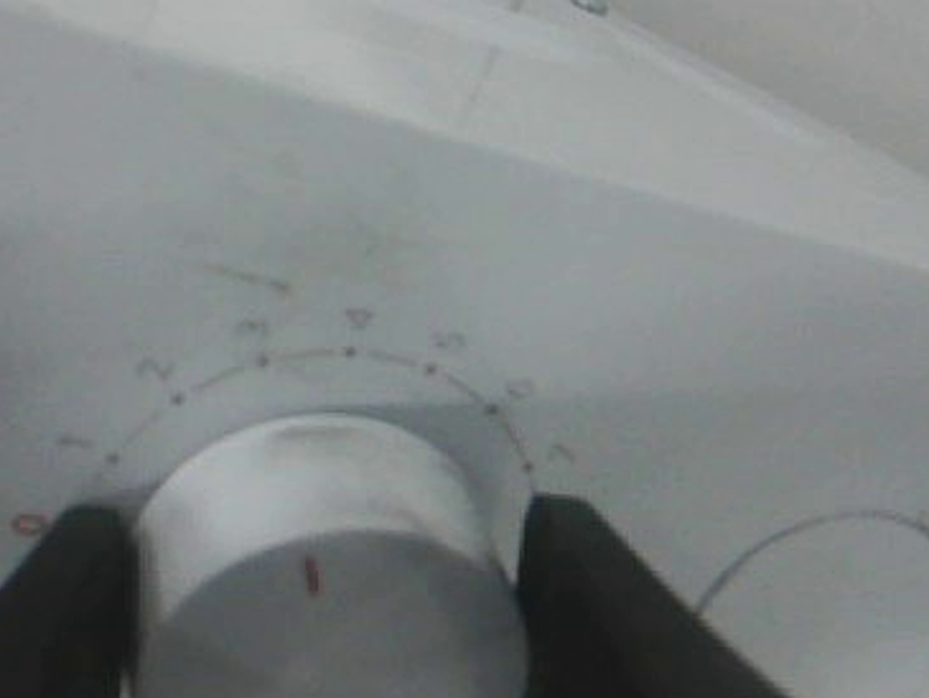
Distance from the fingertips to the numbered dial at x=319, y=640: 2.0 centimeters.
